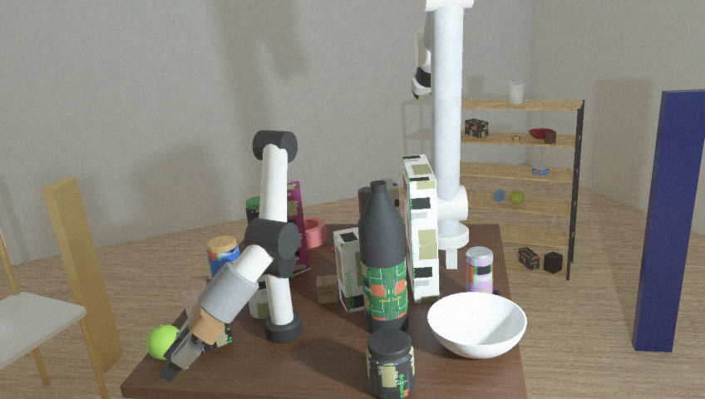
> So how far is the jar seen at (390, 363) from the cube seen at (327, 289)? Use a full sentence.
The 3D distance between the jar seen at (390, 363) and the cube seen at (327, 289) comes to 0.35 m.
> What distance is the cube seen at (327, 289) from the camera at? Use a full sentence.
As far as I can tell, the cube seen at (327, 289) is 1.22 m from the camera.
> What's the camera's distance to the jar seen at (390, 363)? Use a full sentence.
Measured from the camera, the jar seen at (390, 363) is 0.90 m away.
> Say the depth of the can seen at (479, 270). Use a full sentence.
Relative to the camera, the can seen at (479, 270) sits at a depth of 1.11 m.
> which of pixel (477, 371) and pixel (327, 282) does the camera see from farther away
Use a full sentence.
In this photo, of pixel (477, 371) and pixel (327, 282), the more distant one is pixel (327, 282).
> Going by depth from the camera, is the block seen at (451, 258) the nearer one relative to pixel (244, 258)? Reply YES or NO.
NO
> Depth check: is pixel (589, 320) in front of pixel (326, 235) from the camera's point of view? Reply YES or NO.
NO
